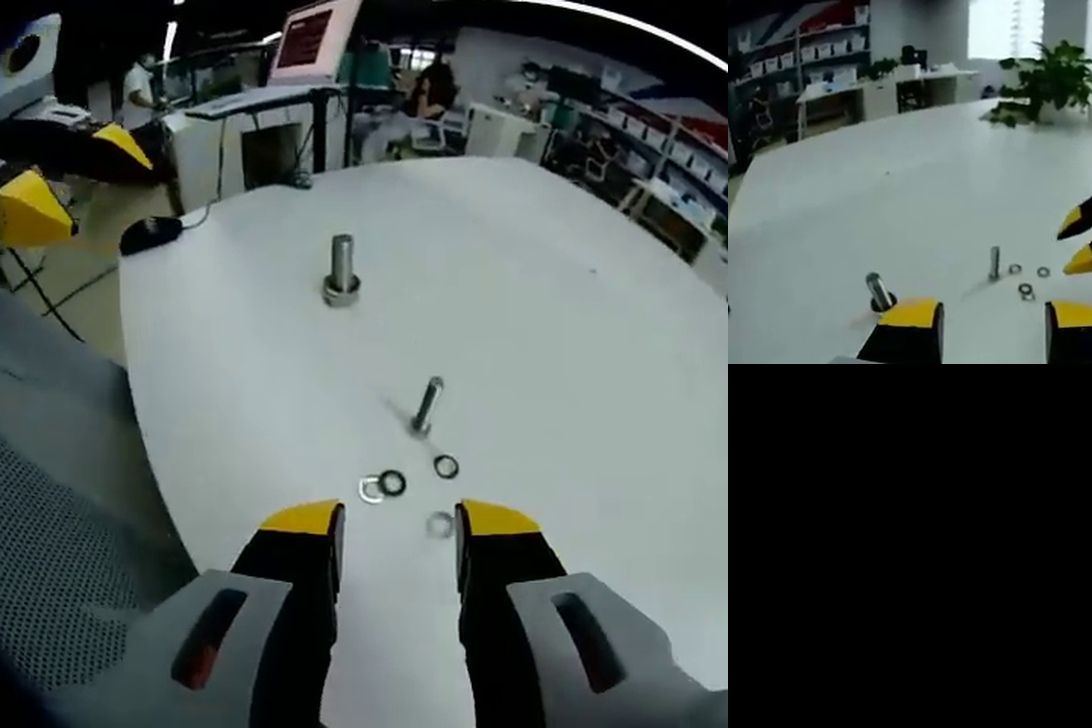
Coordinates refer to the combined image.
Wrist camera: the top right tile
<question>Guess how far the potted plant at <1053, 82> is from the lens.</question>
<answer>0.756 m</answer>
<question>Could you estimate how far the surface at <870, 249> is from the camera?</question>
<answer>0.421 m</answer>
<question>For the log: distance between the potted plant at <1053, 82> and the surface at <1074, 20>?</question>
<answer>2.010 m</answer>
<question>Estimate the distance from the camera to the surface at <1074, 20>.</question>
<answer>1.838 m</answer>
<question>Checking: how far is the surface at <1049, 93> from my camera right now?</question>
<answer>0.783 m</answer>
<question>How far away does the surface at <975, 74> sit from the point where this was shot?</question>
<answer>3.128 m</answer>
